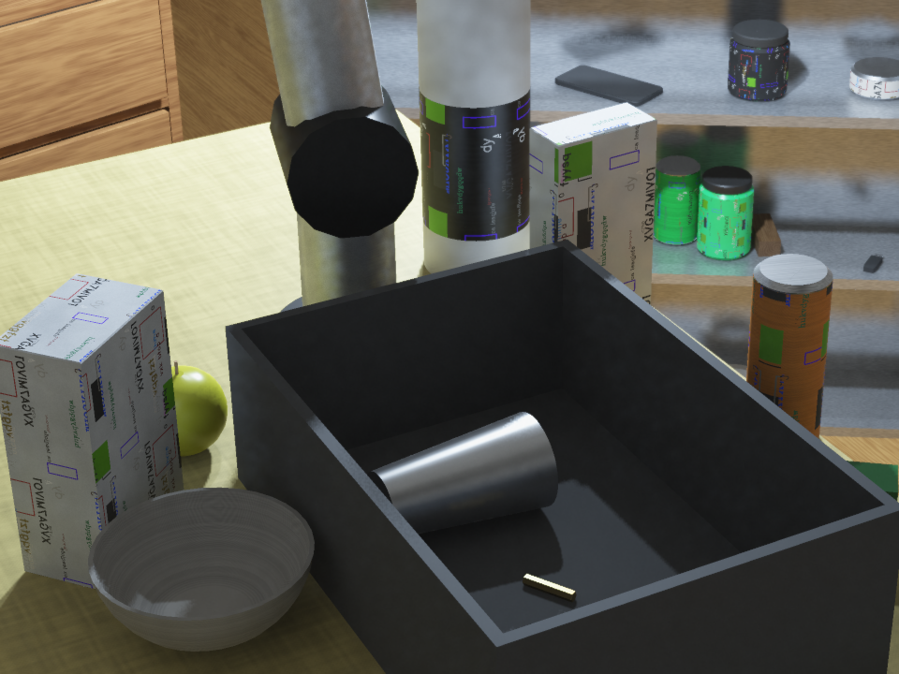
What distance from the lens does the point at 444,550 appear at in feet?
4.21

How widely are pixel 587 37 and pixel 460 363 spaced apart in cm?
159.3

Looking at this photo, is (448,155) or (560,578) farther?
(448,155)

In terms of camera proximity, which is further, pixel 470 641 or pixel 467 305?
pixel 467 305

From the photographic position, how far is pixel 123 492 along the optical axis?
1.25 meters

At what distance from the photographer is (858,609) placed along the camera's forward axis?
1.13 m

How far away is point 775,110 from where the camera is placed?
2777 mm

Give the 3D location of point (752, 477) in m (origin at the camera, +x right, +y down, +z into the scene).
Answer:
(0.189, 0.088, 1.240)

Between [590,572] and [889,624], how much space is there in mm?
199

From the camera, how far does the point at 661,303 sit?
3123 mm

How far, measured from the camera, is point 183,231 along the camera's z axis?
5.571ft

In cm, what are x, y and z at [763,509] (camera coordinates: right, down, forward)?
(19.6, 10.8, 123.7)

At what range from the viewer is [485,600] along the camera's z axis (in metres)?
1.24

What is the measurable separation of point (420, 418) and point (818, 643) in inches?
14.96

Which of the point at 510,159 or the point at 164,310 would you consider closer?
the point at 164,310

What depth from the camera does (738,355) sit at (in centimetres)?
315.5

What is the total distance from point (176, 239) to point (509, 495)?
52.2cm

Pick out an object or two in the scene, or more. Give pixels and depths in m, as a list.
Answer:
- box (86, 417): 1.191 m
- cup (474, 476): 1.269 m
